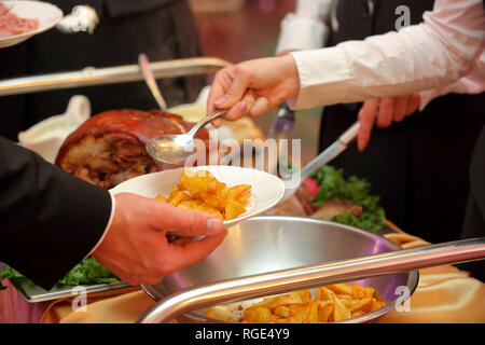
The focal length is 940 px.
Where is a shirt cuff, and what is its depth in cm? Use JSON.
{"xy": [106, 228], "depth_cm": 108.6}
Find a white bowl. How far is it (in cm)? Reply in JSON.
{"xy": [224, 174], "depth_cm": 124.5}
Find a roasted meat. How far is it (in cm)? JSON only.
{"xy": [118, 145], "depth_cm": 149.0}
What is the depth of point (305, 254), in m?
1.37
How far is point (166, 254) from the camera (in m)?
1.12
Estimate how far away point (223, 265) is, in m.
1.37
